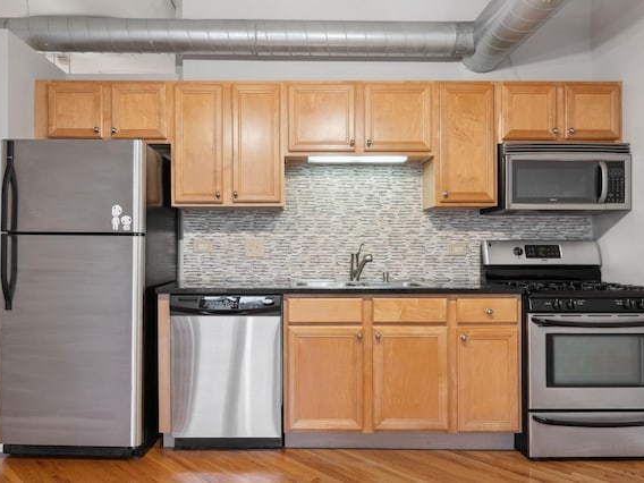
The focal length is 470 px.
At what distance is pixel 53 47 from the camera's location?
309 cm

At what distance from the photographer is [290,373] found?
274cm

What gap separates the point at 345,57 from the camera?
3.44 metres

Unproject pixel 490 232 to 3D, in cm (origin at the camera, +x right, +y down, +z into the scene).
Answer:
(124, -6, 348)

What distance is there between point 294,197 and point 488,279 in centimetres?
151

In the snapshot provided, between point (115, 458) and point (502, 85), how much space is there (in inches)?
130

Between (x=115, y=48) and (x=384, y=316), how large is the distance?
2482 millimetres

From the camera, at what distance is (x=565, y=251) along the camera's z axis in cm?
335

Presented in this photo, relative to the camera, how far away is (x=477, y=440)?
2838 millimetres

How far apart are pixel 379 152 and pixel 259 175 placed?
807 millimetres

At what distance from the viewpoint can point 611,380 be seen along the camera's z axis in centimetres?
270

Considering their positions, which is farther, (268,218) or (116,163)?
(268,218)

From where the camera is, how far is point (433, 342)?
9.07 ft

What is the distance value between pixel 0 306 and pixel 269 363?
154 cm

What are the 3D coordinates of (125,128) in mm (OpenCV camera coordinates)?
(-1306, -748, 3080)

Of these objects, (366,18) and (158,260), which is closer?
(158,260)

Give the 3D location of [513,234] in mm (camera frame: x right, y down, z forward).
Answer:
(1404, -54, 3487)

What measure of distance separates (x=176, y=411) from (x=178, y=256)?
3.70 ft

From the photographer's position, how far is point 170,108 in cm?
308

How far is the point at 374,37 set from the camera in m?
3.10

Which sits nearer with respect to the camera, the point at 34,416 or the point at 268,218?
the point at 34,416
